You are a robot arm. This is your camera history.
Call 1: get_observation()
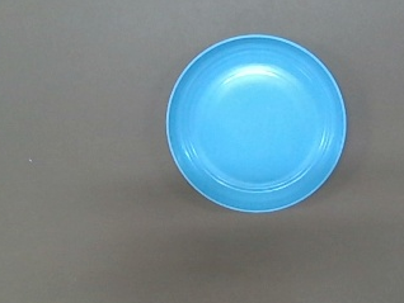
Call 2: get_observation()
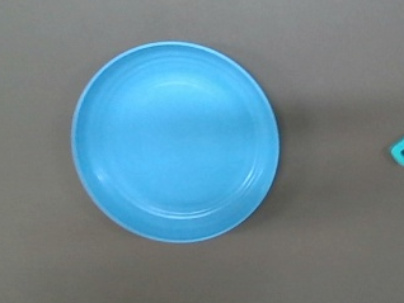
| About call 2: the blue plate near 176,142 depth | 486 millimeters |
